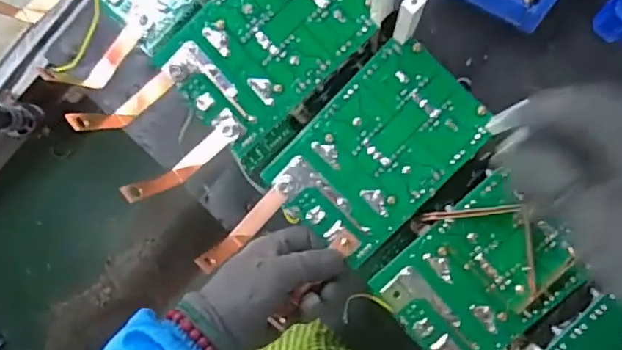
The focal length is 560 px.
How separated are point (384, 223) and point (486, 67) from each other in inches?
8.96

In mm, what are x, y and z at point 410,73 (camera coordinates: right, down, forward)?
(79, -80, 457)

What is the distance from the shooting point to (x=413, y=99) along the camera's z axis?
17.91 inches

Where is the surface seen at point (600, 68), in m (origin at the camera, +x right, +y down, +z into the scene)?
(0.292, -0.106, 0.583)

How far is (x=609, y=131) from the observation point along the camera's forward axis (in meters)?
0.256

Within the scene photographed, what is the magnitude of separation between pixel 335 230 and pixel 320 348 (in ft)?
0.485

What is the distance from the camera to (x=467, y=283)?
44.8 centimetres

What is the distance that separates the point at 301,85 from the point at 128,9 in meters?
0.158

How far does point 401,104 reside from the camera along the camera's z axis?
0.457 metres

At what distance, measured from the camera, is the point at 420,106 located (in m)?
0.454

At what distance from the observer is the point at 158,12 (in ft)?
1.547

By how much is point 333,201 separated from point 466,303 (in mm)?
135

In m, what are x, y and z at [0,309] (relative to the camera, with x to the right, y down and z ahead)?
(-0.786, 0.340, 1.367)

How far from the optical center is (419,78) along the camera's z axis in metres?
0.456

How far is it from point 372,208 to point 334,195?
0.106ft

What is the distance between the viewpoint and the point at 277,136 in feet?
1.833

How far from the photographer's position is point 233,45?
46.7 cm

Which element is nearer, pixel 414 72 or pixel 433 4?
pixel 414 72

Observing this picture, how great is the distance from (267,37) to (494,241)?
0.812 ft
